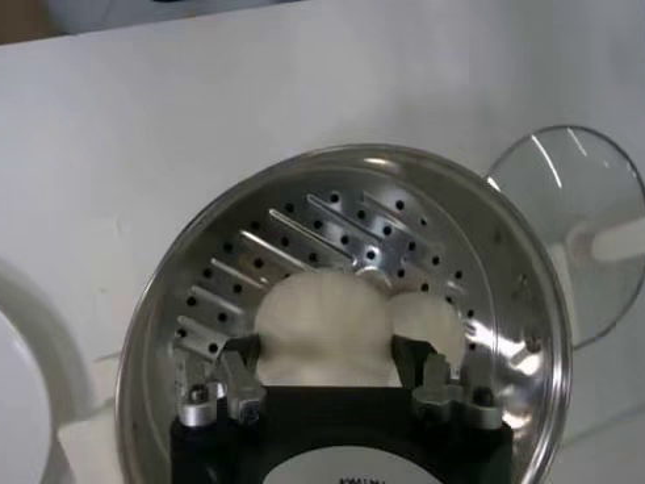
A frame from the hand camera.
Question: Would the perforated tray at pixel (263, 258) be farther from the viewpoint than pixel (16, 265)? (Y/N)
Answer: N

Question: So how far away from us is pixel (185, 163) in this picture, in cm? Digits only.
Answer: 43.2

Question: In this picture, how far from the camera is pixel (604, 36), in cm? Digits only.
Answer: 57.3

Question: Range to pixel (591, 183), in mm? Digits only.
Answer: 577

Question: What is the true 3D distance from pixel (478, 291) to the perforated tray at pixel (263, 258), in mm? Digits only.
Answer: 184

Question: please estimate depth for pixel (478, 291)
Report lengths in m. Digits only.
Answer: 0.364

